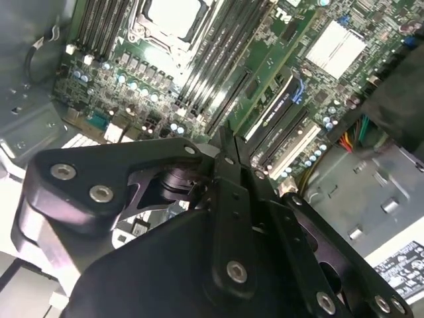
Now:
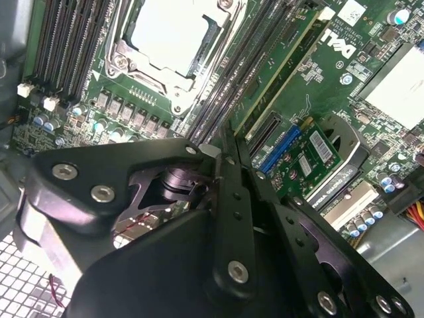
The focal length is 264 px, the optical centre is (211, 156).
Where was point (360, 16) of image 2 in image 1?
[300, 0]
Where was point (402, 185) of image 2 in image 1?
[337, 122]
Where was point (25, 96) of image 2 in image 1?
[71, 53]
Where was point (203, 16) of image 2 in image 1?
out of view
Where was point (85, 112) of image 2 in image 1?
[111, 68]
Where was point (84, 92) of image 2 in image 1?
[111, 53]
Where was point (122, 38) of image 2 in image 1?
[141, 13]
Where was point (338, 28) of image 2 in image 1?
[287, 8]
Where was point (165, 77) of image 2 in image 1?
[171, 41]
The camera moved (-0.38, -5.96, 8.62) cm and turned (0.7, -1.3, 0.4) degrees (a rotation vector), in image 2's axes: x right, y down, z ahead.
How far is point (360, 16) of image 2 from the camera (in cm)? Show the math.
Match in image 1: (300, 0)
Lens distortion: small
Without the rotation = (300, 0) rotated by (-0.7, 1.3, -0.4) degrees = (305, 2)
Parallax in x = 305 − 360 = -55 px
Pixels from centre = 305 − 211 = 94 px
Depth = (focal length × move right − pixels from centre × move ahead) ÷ parallax = (264 × (-0.38) − 94 × 8.62) ÷ (-55) = (-100.32 − 810.28) ÷ (-55) = -910.6 ÷ (-55) = 16.6 cm
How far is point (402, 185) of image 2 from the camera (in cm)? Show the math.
Match in image 1: (337, 122)
Lens distortion: small
Without the rotation = (337, 122) rotated by (-0.7, 1.3, -0.4) degrees = (344, 124)
Parallax in y = 124 − 185 = -61 px
Pixels from centre = 124 − 156 = -32 px
Depth = (focal length × move down − pixels from centre × move ahead) ÷ parallax = (264 × (-5.96) − (-32) × 8.62) ÷ (-61) = (-1573.44 − (-275.84)) ÷ (-61) = -1297.6 ÷ (-61) = 21.3 cm
